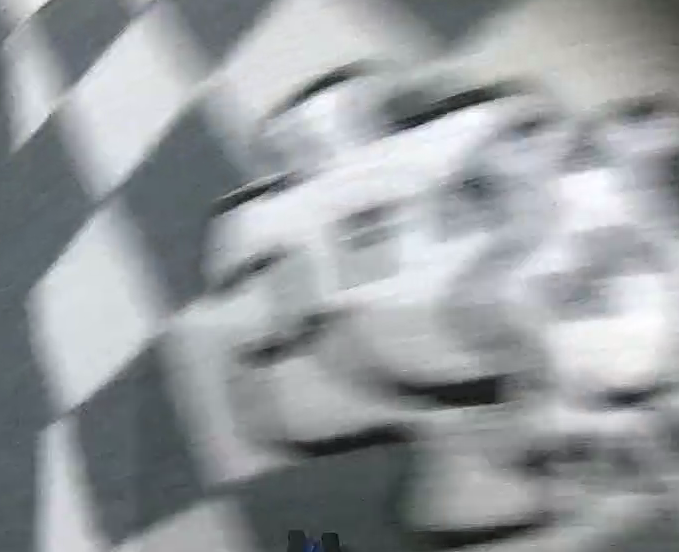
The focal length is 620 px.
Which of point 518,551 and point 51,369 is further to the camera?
point 51,369

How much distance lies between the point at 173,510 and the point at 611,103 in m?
0.150

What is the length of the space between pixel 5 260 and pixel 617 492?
20.6 cm

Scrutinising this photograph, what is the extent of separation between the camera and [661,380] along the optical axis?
11.4 cm

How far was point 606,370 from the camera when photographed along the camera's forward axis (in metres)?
0.119

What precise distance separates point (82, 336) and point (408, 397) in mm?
104

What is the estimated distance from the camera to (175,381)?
0.161m

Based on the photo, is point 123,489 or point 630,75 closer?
point 630,75

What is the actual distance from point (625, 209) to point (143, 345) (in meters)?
0.129

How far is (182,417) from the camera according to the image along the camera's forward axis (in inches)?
6.24

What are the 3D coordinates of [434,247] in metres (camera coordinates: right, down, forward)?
(0.021, -0.007, 0.138)

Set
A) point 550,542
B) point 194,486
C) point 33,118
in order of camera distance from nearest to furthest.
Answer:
point 550,542 → point 194,486 → point 33,118

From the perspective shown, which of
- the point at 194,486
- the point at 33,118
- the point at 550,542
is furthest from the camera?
the point at 33,118

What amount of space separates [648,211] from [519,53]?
1.83 inches

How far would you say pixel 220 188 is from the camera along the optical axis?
16.4 centimetres

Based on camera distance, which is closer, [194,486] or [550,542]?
[550,542]

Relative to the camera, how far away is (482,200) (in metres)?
0.135

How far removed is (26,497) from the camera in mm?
179

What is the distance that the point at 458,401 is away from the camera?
0.130 meters

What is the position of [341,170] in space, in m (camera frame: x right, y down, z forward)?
(0.001, -0.026, 0.150)

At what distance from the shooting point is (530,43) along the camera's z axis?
0.133 meters

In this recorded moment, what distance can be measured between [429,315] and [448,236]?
1.8 centimetres

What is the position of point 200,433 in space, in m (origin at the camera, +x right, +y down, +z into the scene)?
(-0.037, 0.041, 0.155)
